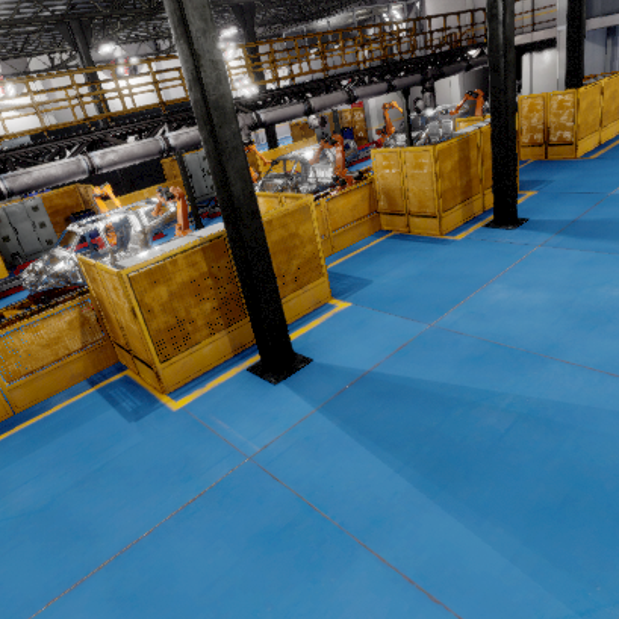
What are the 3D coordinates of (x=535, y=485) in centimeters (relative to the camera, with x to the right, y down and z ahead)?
(235, 183, 515)

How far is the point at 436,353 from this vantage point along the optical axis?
7701mm

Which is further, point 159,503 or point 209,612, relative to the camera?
point 159,503

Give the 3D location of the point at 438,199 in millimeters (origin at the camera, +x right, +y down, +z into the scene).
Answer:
(3193, -2768, 12118)

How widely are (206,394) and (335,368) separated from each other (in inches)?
84.2

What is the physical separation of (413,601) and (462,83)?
2826 centimetres

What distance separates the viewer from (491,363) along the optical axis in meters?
7.18

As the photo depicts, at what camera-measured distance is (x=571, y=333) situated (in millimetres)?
7493

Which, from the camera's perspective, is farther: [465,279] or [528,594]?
[465,279]

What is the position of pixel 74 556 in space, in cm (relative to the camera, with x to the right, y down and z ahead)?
(-264, 276, 542)

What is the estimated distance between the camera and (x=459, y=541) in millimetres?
4734

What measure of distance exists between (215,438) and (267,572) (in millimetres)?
2359

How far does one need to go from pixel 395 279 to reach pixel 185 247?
4.79 metres

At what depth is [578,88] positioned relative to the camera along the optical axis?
15.9 metres

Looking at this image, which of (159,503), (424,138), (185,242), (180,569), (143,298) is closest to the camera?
(180,569)

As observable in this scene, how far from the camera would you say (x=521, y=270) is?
9802 millimetres

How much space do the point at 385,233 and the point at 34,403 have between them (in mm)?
9382

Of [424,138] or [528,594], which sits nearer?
[528,594]

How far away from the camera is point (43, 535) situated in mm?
5793

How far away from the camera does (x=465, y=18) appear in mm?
33133

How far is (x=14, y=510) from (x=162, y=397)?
255 cm

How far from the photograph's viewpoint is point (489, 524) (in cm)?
483

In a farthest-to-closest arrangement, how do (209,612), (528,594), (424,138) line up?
(424,138), (209,612), (528,594)
